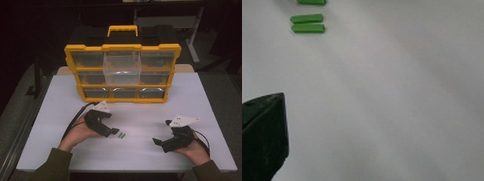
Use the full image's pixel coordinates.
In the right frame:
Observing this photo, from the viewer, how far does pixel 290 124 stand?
176 millimetres

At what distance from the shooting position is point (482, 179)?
5.45 inches

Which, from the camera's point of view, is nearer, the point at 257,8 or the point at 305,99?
the point at 305,99

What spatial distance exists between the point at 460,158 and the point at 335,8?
0.159m

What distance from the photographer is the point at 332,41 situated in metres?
0.213

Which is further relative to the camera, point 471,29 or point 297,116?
point 471,29

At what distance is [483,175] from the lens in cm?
13.9

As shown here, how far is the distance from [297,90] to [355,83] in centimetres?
3.9

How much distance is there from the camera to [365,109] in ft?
0.570

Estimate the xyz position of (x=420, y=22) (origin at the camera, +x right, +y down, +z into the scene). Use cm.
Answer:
(4.5, -5.4, 21.1)

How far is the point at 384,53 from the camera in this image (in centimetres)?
19.7

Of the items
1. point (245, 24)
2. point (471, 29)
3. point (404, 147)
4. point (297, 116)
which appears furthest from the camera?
point (245, 24)

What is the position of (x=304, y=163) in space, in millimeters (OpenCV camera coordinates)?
(-32, 41, 160)

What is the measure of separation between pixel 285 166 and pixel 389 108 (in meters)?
0.068

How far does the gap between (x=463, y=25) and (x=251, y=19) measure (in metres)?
0.174

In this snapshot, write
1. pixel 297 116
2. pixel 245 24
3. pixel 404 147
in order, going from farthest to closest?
1. pixel 245 24
2. pixel 297 116
3. pixel 404 147

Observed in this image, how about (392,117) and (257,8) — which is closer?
(392,117)

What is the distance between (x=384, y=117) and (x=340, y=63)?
55mm

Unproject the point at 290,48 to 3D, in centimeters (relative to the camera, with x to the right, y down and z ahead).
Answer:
(-5.4, -3.2, 21.4)

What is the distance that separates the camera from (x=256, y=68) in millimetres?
207

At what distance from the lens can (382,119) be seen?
0.168 meters

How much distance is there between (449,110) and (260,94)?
0.124 meters

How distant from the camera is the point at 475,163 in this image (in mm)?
143
